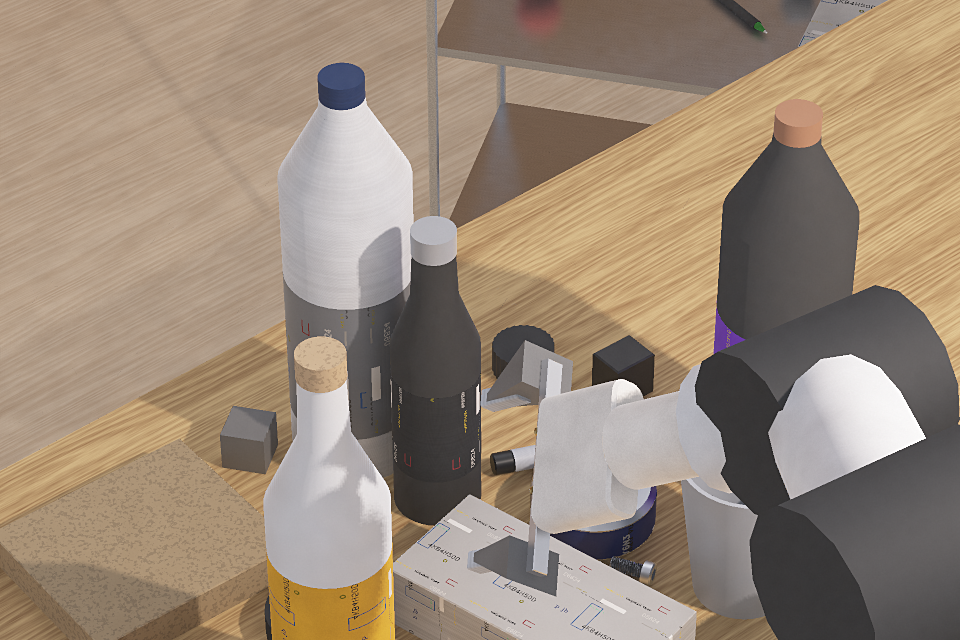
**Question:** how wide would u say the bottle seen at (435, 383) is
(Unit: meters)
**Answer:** 0.06m

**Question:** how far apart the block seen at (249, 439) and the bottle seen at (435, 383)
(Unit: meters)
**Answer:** 0.17m

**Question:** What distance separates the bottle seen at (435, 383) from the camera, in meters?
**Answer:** 1.96m

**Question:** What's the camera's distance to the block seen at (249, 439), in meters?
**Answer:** 2.07m

